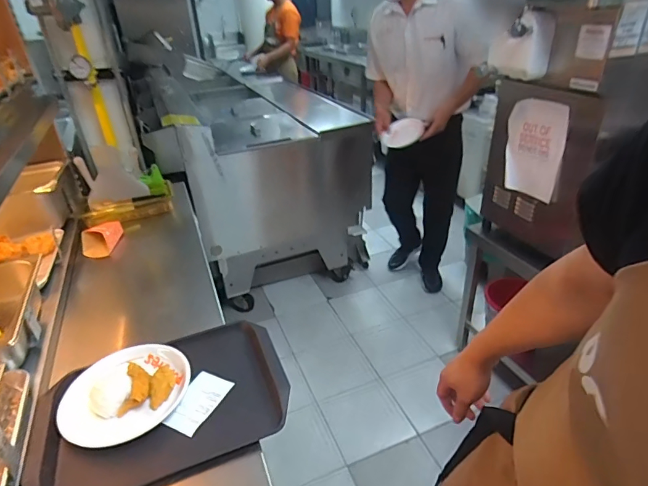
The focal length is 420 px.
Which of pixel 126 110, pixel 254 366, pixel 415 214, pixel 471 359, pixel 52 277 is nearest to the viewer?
pixel 471 359

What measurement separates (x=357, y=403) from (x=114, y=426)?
1178 millimetres

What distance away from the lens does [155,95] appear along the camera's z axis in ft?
8.344

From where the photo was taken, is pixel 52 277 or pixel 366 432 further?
pixel 366 432

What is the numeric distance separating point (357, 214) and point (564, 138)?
48.30 inches

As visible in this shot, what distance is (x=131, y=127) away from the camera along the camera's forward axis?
1.569m

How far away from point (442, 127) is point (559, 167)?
23.10 inches

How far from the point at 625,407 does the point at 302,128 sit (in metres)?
2.017

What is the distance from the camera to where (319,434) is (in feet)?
5.210

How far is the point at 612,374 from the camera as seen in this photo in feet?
0.873

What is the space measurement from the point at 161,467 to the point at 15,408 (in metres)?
0.302

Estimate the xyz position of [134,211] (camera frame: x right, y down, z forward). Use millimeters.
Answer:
(-652, -107, 1454)

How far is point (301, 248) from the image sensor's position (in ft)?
7.437

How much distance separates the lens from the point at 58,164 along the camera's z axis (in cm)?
144.6

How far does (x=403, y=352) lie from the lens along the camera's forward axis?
6.548ft

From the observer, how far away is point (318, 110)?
262.4 cm

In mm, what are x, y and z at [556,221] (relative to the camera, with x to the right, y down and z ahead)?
(805, -76, 1462)

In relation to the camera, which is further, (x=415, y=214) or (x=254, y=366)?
(x=415, y=214)

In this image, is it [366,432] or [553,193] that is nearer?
[553,193]

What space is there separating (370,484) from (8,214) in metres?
1.432

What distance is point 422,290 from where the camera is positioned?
2355 mm

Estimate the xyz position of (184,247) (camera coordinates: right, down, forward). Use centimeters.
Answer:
(-52.2, 1.7, 157.5)

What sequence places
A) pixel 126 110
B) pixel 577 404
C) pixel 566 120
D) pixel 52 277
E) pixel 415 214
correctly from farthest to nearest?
1. pixel 415 214
2. pixel 126 110
3. pixel 566 120
4. pixel 52 277
5. pixel 577 404
